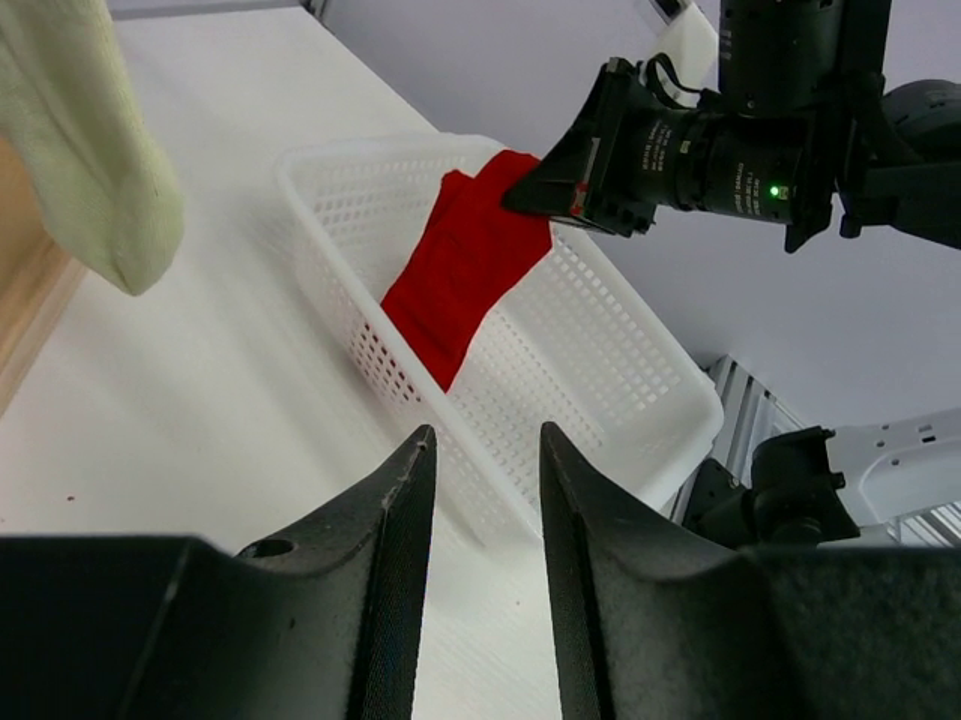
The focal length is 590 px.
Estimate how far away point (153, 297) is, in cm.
41.0
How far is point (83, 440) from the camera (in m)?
0.337
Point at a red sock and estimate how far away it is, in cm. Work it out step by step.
Location: (475, 251)
Edges: (426, 228), (509, 288)
Size in pixels = √((509 - 426)² + (288 - 228)²) = 102 px
Actual size ≈ 7.8 cm
Distance = focal length · actual size / size in pixels = 590 · 7.8 / 102 = 45.1 cm
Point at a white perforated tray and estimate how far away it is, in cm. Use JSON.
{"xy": [572, 351], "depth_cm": 57.1}
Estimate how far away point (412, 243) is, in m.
0.570
